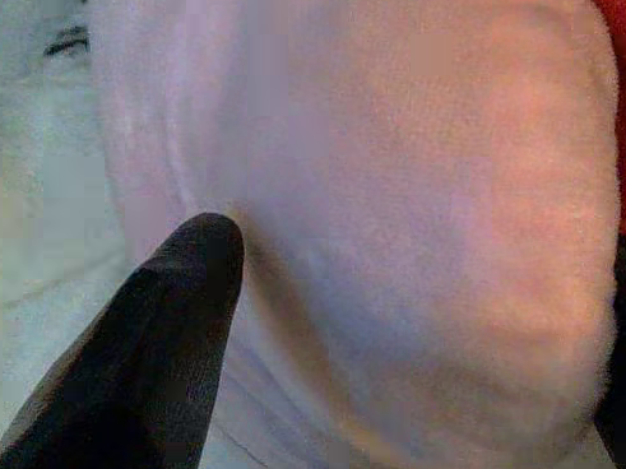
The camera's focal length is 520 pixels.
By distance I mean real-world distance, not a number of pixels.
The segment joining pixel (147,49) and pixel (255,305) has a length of 8 cm.
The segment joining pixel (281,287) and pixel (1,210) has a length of 52 cm.
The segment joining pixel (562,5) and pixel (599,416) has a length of 6 cm.
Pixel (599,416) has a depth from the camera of 7 cm.
